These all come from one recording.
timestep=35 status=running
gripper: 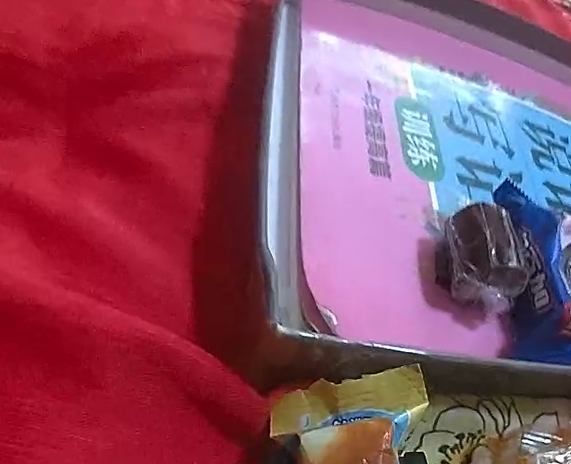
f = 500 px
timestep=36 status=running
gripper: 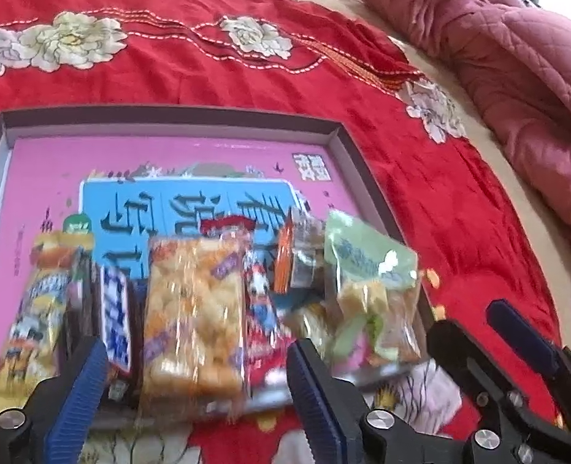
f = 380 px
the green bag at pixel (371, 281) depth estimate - 8.9 in.
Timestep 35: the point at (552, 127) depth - 10.2 in.
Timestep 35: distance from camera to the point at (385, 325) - 6.2 in.
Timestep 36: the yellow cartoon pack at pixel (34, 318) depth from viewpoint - 6.1 in.
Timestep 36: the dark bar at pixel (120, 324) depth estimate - 6.3 in.
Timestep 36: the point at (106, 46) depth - 12.9 in.
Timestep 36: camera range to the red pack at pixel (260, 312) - 7.8 in.
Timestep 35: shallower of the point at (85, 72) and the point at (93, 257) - The point at (93, 257).
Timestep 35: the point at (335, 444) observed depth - 4.0 in.
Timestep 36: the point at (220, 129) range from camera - 12.2 in.
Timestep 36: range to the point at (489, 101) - 24.4 in.
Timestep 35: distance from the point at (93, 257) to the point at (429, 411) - 4.4 in.
